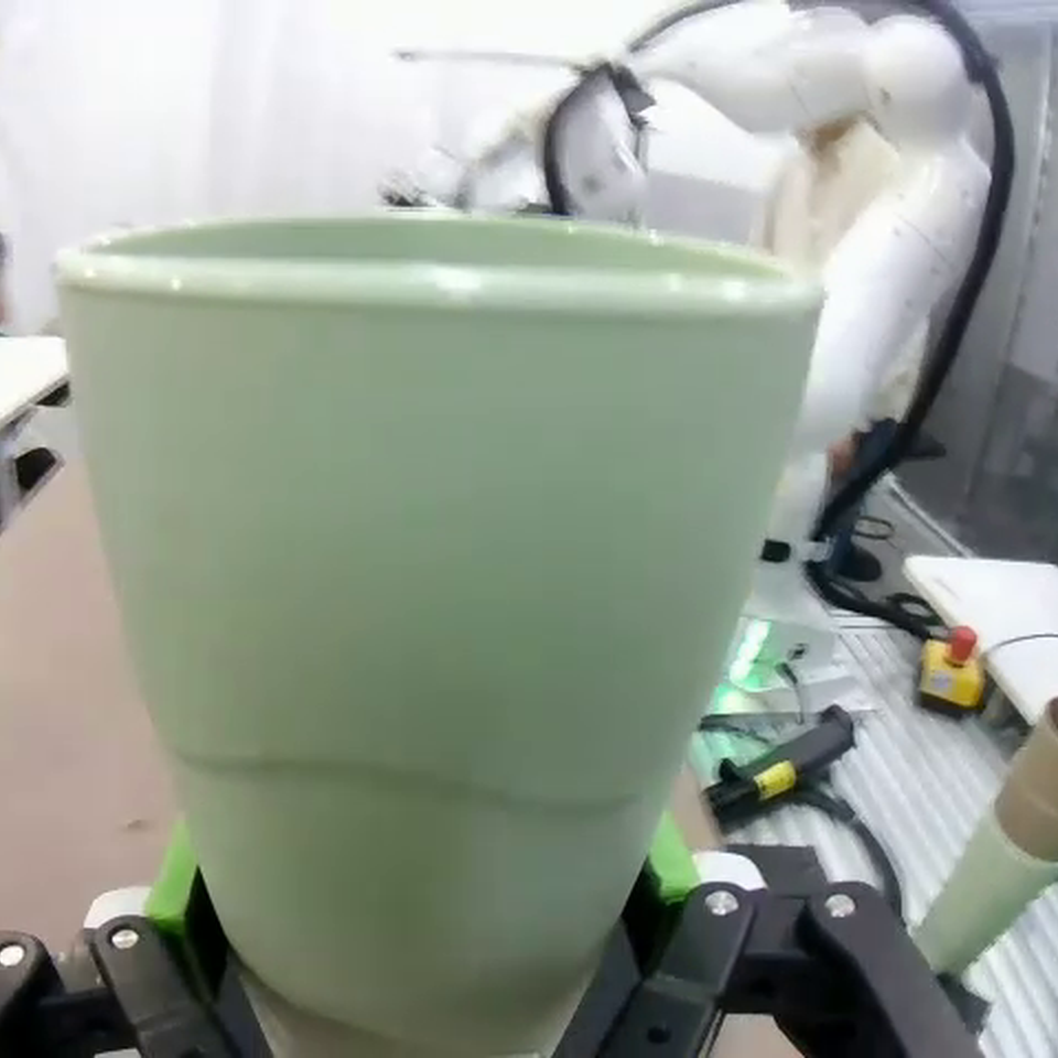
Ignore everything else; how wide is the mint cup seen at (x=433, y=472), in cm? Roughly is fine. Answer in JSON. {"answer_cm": 6}
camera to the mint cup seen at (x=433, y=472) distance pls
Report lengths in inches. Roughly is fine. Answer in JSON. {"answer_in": 2}
